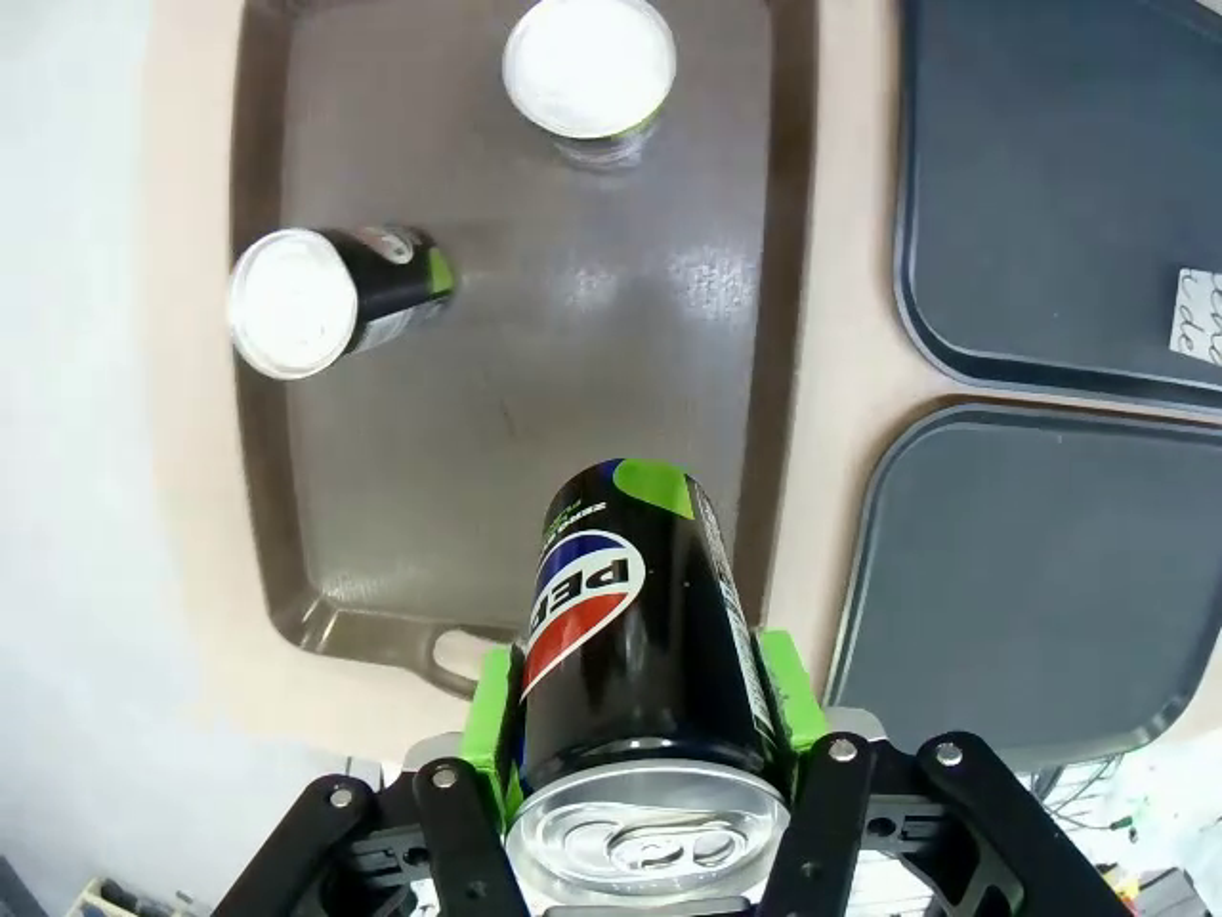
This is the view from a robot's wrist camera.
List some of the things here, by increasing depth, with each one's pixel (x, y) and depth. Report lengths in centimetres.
black can with white lid: [302, 300], 21.9 cm
white paper label: [375, 333], 24.4 cm
dark gray plastic tray: [1060, 159], 29.1 cm
metal baking tray: [400, 491], 36.8 cm
dark gray plastic tray: [1043, 585], 37.3 cm

